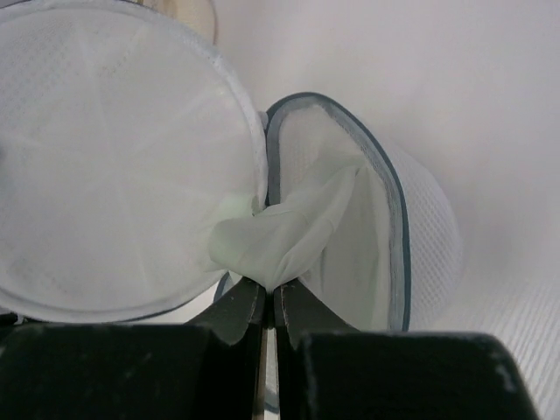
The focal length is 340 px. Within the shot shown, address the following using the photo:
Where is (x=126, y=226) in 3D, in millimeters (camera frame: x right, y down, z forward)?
(-74, 6, 165)

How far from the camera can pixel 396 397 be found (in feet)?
0.099

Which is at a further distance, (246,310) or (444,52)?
(444,52)

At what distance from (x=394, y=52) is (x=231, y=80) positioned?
0.705 feet

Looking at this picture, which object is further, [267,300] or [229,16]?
[229,16]

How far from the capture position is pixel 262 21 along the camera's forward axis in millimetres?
374

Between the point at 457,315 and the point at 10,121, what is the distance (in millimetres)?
314

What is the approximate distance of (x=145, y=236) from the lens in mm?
167

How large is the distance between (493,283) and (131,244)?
0.263 m

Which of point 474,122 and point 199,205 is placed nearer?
point 199,205

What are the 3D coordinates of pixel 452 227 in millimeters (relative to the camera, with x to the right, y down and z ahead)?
(141, 12, 278)

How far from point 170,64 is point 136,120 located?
0.031 m

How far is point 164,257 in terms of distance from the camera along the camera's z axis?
16.8cm

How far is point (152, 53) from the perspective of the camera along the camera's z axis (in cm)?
16.0

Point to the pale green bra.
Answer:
[280, 238]

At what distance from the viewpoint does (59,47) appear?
149 millimetres

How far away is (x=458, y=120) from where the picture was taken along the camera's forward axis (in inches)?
11.43

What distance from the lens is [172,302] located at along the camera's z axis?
0.165 m
